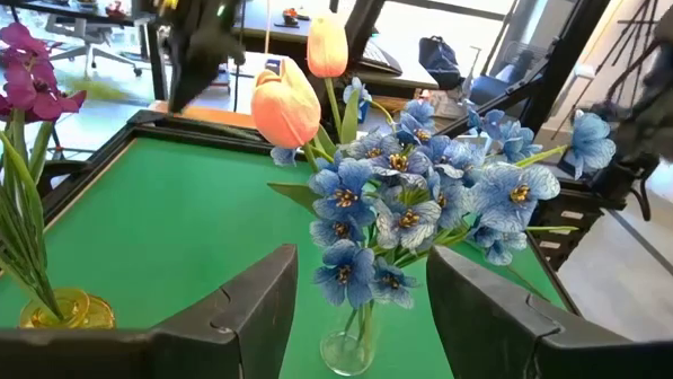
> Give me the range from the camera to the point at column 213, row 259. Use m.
Somewhere near 0.48m.
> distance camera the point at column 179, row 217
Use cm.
Around 53cm.
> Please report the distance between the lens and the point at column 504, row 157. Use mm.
Its depth is about 244mm.
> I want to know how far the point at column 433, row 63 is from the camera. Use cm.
I'd say 312cm.
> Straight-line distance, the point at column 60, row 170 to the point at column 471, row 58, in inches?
About 129in apart.
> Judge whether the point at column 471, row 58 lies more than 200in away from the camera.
No.
